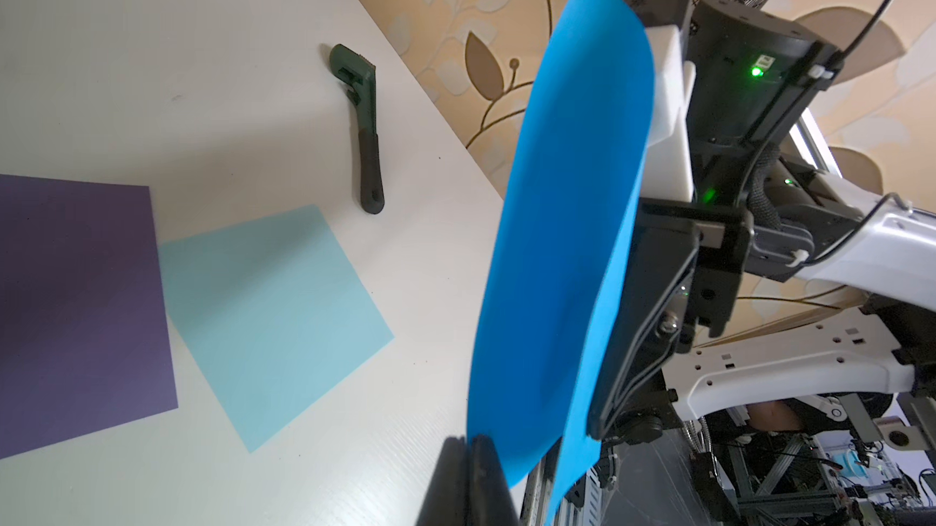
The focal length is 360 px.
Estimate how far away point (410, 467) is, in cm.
31.0
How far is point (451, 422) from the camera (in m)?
0.363
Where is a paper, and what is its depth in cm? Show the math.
Position in the image: (278, 322)
Edge pixels: (223, 228), (321, 395)
Apparent size = sqrt((321 - 223)^2 + (395 - 228)^2) = 194 px
Actual size: about 14.3 cm
Depth = focal length * actual size / apparent size = 360 * 14.3 / 194 = 26.5 cm
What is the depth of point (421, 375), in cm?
35.8
